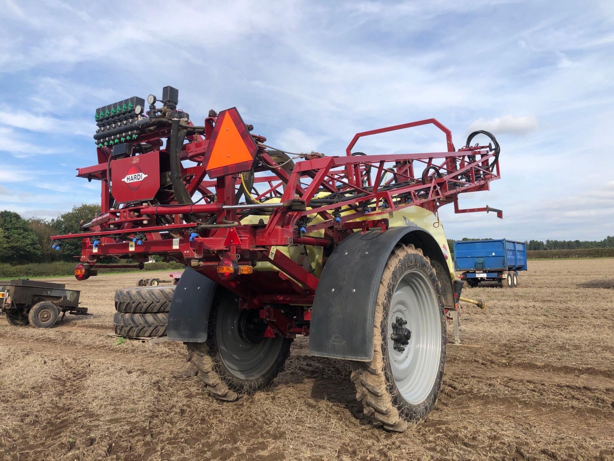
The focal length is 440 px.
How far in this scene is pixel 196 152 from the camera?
3465mm

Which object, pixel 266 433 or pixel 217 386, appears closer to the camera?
pixel 266 433

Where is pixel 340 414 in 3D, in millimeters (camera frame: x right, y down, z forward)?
(288, 1597, 3826)

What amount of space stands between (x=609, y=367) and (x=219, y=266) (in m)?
4.91

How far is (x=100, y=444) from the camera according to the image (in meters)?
3.30

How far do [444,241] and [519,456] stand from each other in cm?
275

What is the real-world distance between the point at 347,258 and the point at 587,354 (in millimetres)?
4495

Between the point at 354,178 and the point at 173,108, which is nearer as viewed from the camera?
the point at 173,108

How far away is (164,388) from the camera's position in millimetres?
4727

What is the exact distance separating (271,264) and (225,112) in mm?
1273

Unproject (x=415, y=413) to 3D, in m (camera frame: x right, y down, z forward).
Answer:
(0.85, 1.43, 3.45)

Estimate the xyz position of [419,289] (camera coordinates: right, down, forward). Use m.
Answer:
(1.03, 0.55, 4.05)

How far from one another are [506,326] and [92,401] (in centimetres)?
715

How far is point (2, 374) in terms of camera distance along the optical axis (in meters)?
5.44

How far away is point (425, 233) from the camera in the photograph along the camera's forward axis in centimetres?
402

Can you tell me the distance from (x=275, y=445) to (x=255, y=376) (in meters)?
1.37

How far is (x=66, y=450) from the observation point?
3.23 m

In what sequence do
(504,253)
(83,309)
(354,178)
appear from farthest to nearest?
(504,253) → (83,309) → (354,178)

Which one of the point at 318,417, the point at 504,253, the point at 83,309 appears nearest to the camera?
the point at 318,417

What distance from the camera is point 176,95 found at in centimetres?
351

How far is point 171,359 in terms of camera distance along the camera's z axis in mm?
6285

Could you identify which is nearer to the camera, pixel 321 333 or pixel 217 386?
pixel 321 333

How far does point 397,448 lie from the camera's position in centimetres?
309
